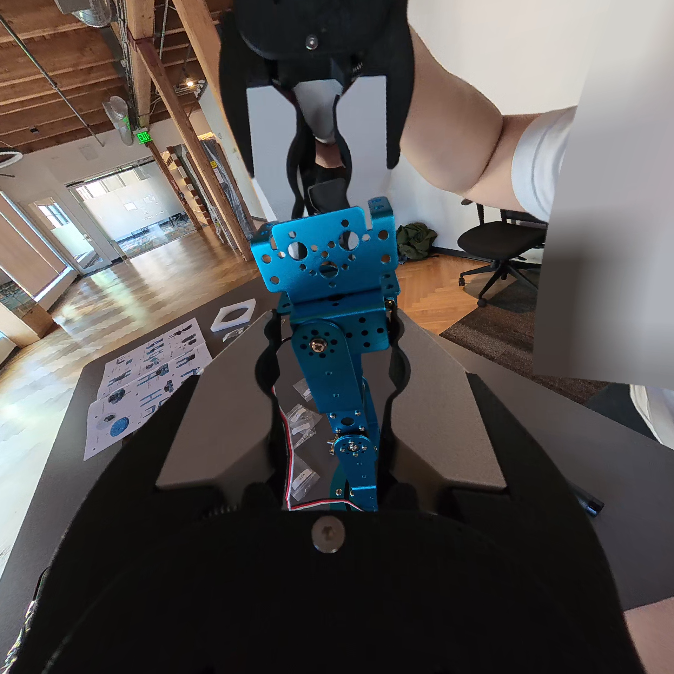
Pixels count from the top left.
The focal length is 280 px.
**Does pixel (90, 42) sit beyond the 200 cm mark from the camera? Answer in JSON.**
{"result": true}

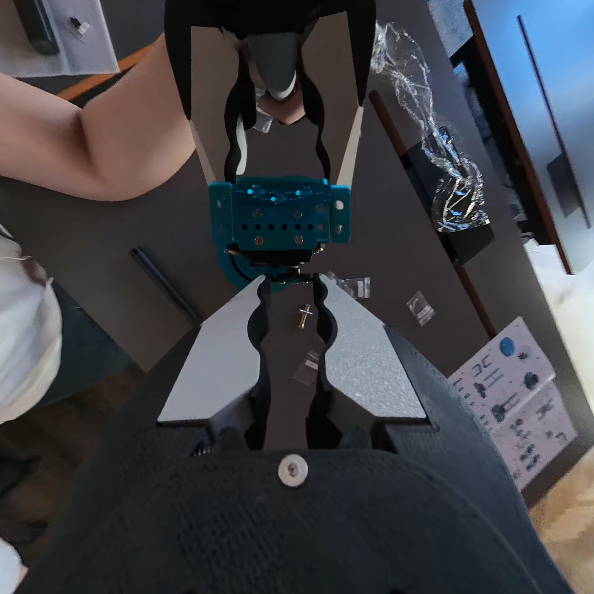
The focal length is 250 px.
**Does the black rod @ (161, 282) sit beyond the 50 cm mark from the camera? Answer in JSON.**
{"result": false}

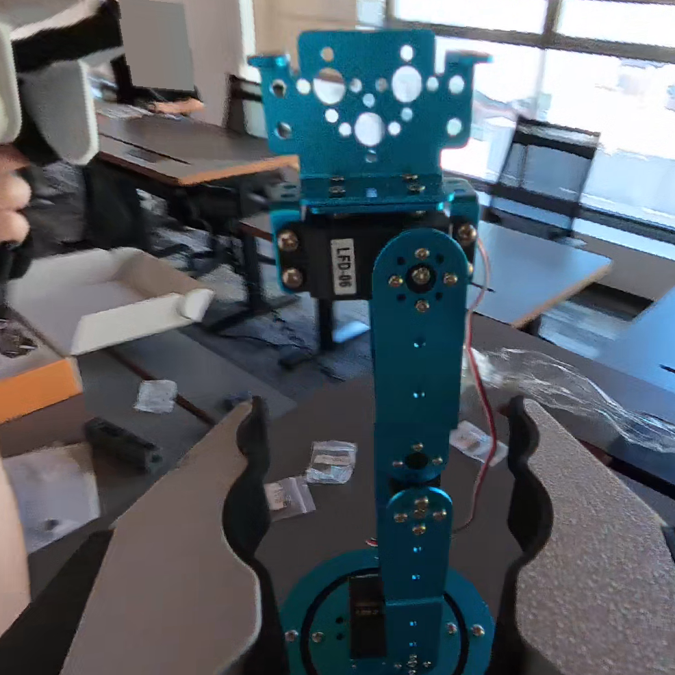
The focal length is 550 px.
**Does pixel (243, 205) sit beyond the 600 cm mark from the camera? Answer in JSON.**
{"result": false}

